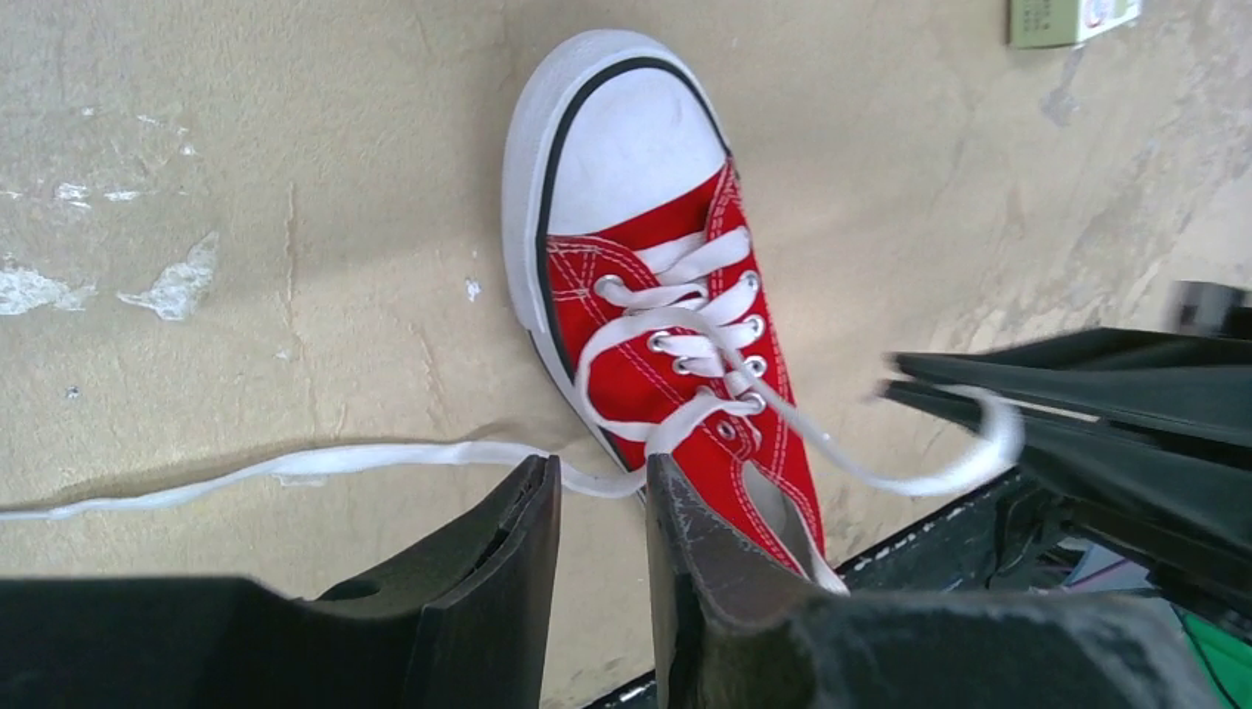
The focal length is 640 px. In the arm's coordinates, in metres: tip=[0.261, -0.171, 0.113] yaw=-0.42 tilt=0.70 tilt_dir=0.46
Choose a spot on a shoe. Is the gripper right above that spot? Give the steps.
Shoe: pixel (637, 287)
Going straight down, the gripper lands at: (480, 352)
Gap right in the image ~ 0.044 m
Gap up in the image ~ 0.027 m
Image right, in the arm's axes = (cos(yaw), sin(yaw)) = (cos(-0.42), sin(-0.42)) = (0.913, -0.408)
Image up, in the arm's axes = (-sin(yaw), cos(yaw)) = (0.408, 0.913)
Move = gap right * image right + gap up * image up = 0.044 * (0.913, -0.408) + 0.027 * (0.408, 0.913) = (0.051, 0.007) m
Target = tip + move = (0.261, -0.171) + (0.051, 0.007) = (0.312, -0.164) m
Distance to move = sqrt(0.051**2 + 0.007**2) = 0.051 m
Lined up (within 0.02 m)? 0.051 >= 0.02, so no
